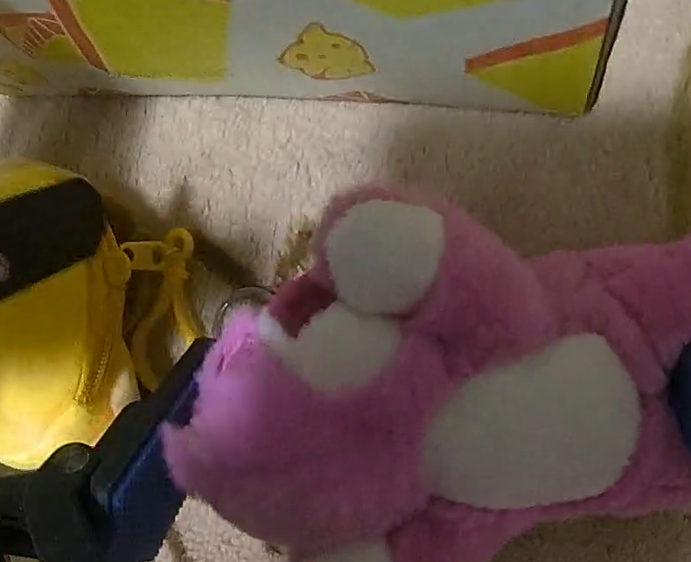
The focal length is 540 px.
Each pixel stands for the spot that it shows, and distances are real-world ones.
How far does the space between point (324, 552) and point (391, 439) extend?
2.7cm

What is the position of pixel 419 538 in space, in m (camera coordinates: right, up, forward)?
(0.012, -0.049, 0.093)

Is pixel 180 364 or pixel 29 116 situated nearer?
pixel 180 364

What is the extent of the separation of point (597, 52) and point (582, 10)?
0.057 feet

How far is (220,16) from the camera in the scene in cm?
10.5

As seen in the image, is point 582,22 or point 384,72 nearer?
point 582,22

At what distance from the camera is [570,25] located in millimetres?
84

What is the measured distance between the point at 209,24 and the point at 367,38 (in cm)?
3.7

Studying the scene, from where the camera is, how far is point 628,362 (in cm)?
9.3

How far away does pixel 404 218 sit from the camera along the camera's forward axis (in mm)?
83

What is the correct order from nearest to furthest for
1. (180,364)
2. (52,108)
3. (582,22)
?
1. (582,22)
2. (180,364)
3. (52,108)

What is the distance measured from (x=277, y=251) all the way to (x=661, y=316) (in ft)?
0.32

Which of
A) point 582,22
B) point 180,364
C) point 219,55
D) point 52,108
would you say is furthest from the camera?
point 52,108

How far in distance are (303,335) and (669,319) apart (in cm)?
7.0

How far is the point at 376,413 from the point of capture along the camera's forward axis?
8.6 centimetres

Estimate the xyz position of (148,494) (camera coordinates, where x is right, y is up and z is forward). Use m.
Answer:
(-0.034, -0.036, 0.082)

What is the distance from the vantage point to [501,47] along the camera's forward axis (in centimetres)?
9.9

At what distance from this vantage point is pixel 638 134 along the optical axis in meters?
0.12

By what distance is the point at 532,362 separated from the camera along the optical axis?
0.293ft

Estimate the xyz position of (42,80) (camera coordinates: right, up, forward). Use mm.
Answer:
(-116, 67, 168)

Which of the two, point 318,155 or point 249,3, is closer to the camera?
point 249,3

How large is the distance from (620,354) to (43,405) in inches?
4.95

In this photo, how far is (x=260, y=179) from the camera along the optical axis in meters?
0.15
